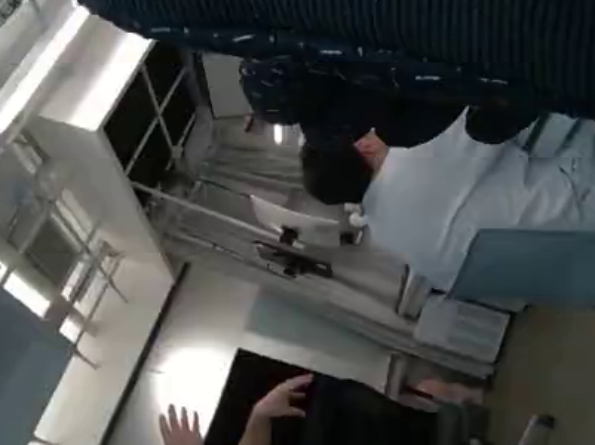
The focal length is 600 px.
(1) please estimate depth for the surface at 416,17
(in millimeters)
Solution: 77
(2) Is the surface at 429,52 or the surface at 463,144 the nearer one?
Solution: surface at 429,52
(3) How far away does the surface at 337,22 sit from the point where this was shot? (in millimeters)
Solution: 81
